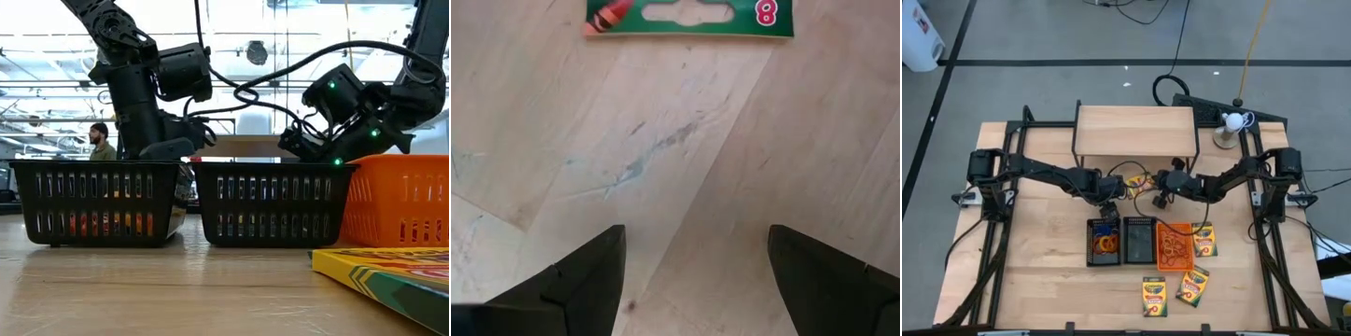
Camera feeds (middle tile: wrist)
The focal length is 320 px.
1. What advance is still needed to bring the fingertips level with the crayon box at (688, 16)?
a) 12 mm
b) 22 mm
b
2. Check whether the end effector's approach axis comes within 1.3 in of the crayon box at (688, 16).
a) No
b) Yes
a
